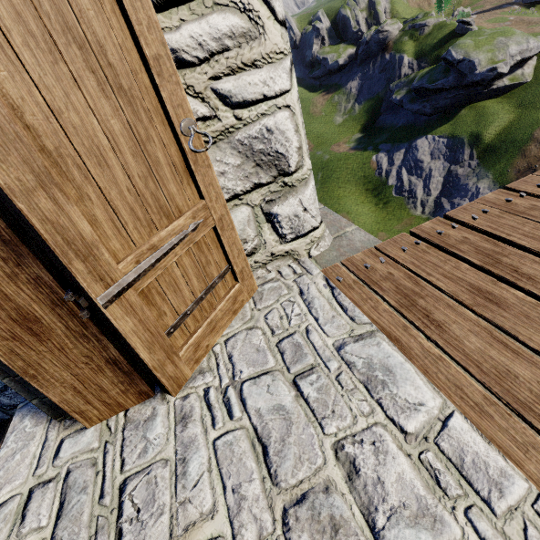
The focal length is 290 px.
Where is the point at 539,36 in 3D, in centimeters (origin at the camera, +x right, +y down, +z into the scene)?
(3523, -3050, 3796)

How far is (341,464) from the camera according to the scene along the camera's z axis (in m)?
1.06

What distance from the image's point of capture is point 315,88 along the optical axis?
65.6 m

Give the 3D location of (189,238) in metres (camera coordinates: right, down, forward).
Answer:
(-0.40, -0.15, 1.42)

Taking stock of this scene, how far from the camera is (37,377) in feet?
4.05

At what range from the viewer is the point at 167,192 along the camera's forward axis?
52.0 inches

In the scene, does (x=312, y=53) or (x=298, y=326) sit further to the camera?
(x=312, y=53)

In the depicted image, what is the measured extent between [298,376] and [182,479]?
0.62 m

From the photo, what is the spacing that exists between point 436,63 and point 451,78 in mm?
11037

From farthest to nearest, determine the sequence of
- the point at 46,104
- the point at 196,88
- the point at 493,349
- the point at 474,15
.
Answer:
the point at 474,15 → the point at 196,88 → the point at 493,349 → the point at 46,104

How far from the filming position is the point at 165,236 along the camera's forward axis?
130 cm

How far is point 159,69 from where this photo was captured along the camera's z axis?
1.17 metres

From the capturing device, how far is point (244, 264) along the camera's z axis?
1.81 metres

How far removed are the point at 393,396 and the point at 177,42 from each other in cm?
177

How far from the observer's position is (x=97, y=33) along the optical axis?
100 cm

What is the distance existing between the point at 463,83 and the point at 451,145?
815 cm

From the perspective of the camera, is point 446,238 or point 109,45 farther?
point 446,238

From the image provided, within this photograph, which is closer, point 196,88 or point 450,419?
point 450,419

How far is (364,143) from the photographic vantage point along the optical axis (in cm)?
4875

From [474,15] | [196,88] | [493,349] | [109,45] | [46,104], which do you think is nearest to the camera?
[46,104]

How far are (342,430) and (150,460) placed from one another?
2.70 ft

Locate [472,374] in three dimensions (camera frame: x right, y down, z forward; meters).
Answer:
(0.82, 0.42, 1.19)

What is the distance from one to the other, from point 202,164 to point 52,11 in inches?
27.6
